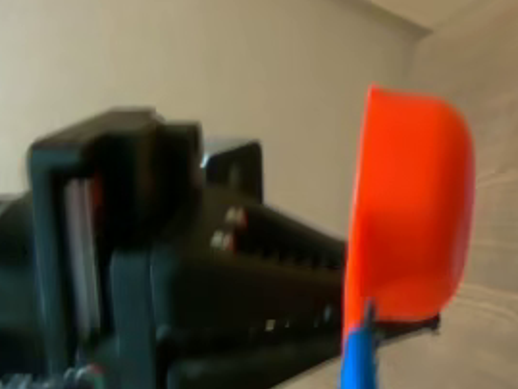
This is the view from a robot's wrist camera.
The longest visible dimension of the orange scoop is five centimetres.
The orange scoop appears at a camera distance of fourteen centimetres.
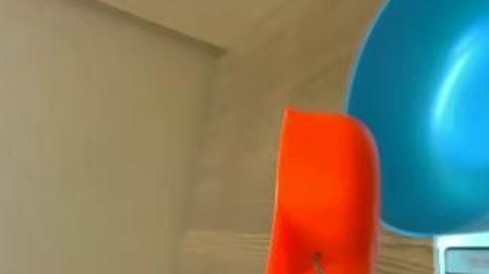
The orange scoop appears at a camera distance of thirteen centimetres.
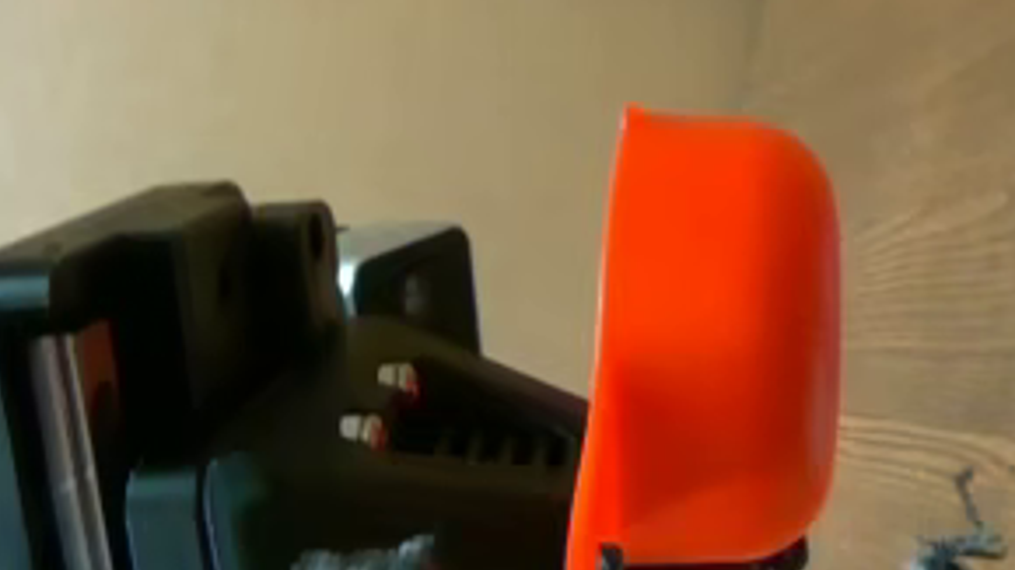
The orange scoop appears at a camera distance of thirteen centimetres.
